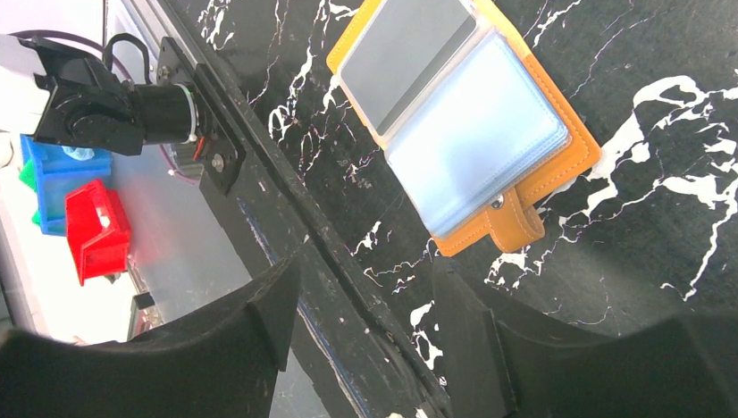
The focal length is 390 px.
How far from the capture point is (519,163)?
0.171m

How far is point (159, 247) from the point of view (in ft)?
2.084

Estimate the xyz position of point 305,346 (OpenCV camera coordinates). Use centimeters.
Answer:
(-6.2, 13.5, 37.5)

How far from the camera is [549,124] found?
159 mm

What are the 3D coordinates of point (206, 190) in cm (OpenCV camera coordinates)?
(-19.4, -2.2, 46.3)

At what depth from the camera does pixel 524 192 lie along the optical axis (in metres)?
0.180

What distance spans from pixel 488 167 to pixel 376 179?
3.87 inches

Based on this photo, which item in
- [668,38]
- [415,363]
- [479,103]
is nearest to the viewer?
[668,38]

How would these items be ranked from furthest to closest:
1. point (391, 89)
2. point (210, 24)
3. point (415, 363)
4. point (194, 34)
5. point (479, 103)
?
point (194, 34), point (210, 24), point (415, 363), point (391, 89), point (479, 103)

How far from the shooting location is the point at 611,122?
166 millimetres

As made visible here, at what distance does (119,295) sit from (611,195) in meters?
1.102

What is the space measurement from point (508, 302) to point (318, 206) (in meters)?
0.240

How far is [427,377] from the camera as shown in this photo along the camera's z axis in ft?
0.902

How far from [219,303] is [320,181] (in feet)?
0.722

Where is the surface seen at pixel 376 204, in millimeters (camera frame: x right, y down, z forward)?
(5, -3, 273)

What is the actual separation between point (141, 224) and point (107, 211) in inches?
3.25

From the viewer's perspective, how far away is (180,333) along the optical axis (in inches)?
2.91

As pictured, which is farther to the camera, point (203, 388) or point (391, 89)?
point (391, 89)

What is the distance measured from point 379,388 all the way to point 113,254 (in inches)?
26.32

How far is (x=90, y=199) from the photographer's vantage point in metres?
0.725

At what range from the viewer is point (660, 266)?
6.42 inches

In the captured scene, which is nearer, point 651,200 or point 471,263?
point 651,200

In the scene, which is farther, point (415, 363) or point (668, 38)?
point (415, 363)
